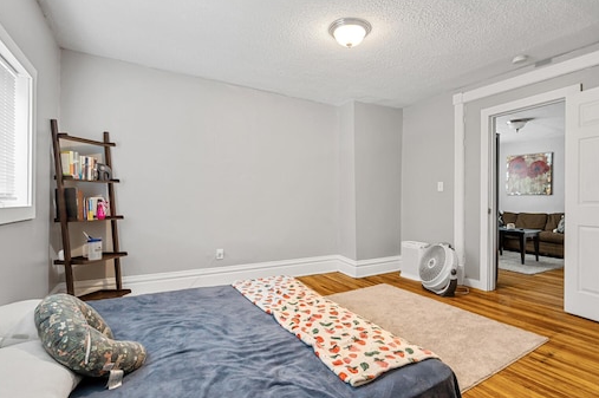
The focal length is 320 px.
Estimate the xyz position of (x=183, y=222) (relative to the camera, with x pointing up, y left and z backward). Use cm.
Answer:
(-26, 128, -374)

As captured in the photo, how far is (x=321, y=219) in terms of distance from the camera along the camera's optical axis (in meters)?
4.56

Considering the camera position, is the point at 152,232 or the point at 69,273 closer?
the point at 69,273

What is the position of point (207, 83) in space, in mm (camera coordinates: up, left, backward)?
(1348, 1049, -3829)

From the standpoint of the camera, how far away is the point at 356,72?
346 cm

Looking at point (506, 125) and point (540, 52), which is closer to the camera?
point (540, 52)

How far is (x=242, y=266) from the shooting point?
4.02 m

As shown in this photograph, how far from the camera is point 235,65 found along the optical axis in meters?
3.40

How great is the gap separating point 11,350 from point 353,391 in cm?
120

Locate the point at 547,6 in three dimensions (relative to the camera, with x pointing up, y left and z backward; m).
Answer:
(1.39, -1.80, -2.15)

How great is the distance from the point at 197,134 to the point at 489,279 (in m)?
3.78

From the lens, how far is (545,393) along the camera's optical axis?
166 centimetres

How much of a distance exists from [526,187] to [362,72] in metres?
6.08

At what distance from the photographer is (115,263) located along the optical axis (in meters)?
3.26

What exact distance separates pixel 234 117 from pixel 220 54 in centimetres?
90

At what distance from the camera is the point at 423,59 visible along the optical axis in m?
3.09

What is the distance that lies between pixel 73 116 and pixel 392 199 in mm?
3905

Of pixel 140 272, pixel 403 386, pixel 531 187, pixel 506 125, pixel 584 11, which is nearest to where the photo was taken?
pixel 403 386

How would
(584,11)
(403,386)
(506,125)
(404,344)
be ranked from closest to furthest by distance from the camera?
(403,386), (404,344), (584,11), (506,125)

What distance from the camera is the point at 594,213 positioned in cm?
256

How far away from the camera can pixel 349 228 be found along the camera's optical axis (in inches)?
176

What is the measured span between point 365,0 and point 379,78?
4.76 ft

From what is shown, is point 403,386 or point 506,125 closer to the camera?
point 403,386
